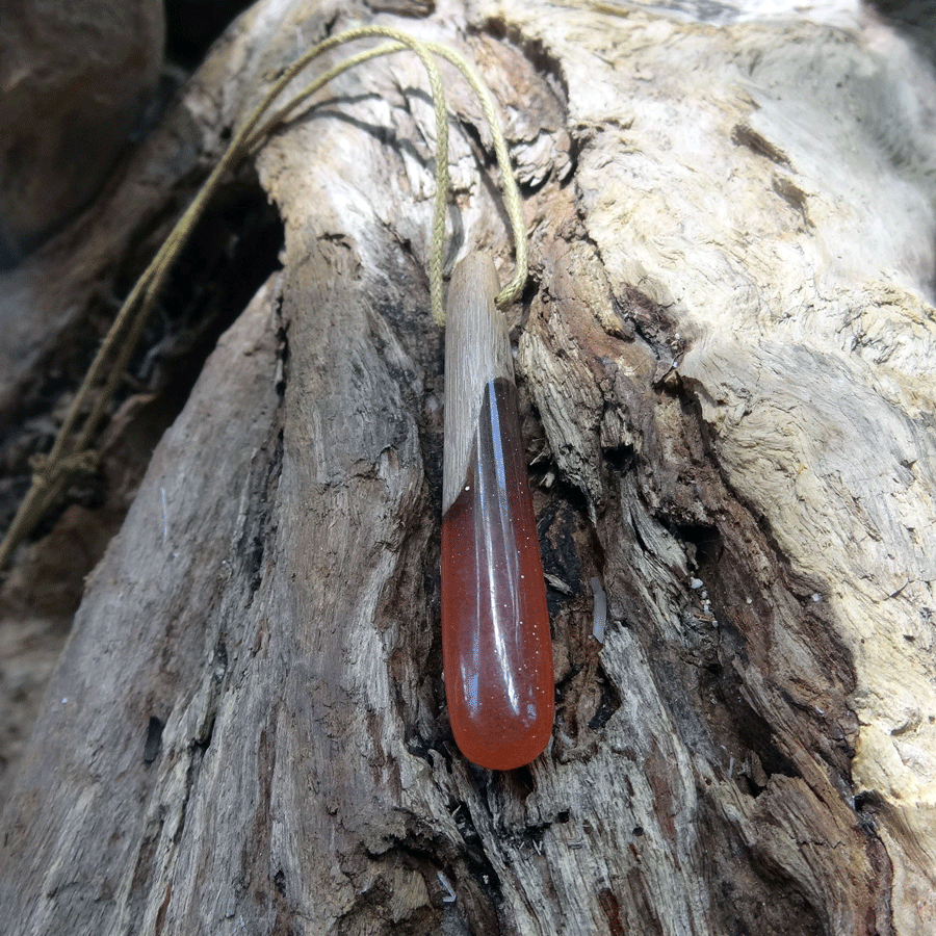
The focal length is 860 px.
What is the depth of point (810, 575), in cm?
9.0
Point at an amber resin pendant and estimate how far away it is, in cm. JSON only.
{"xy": [488, 541], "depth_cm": 10.2}
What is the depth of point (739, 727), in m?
0.092
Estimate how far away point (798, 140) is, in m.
0.126
